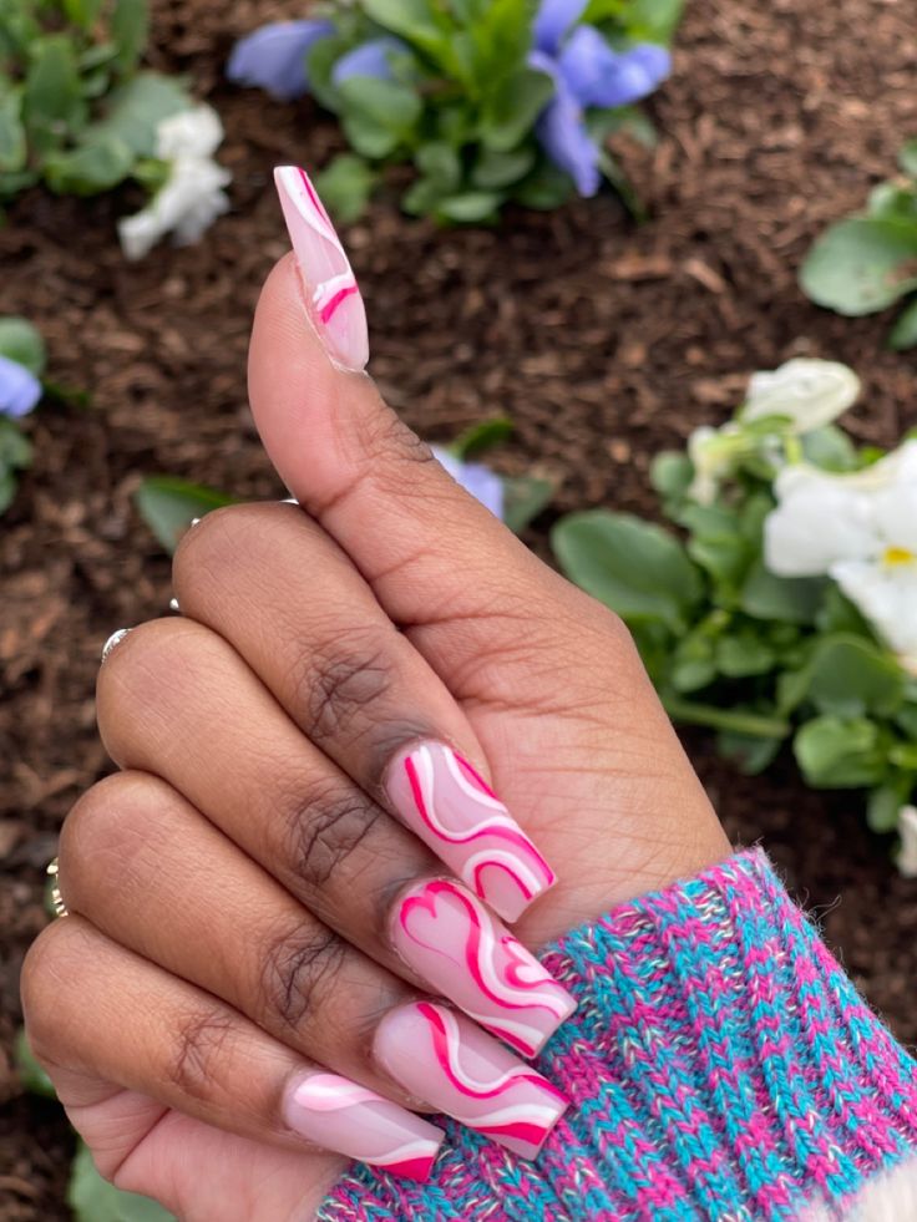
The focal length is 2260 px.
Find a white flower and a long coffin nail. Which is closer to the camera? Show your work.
White flower: pixel (181, 184), depth ≈ 52.5 cm
Long coffin nail: pixel (324, 270), depth ≈ 30.5 cm
Compare the depths: 30.5 < 52.5
Closer: long coffin nail
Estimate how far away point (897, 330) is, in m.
0.53
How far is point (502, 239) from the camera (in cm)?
54.7
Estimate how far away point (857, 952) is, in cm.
46.2
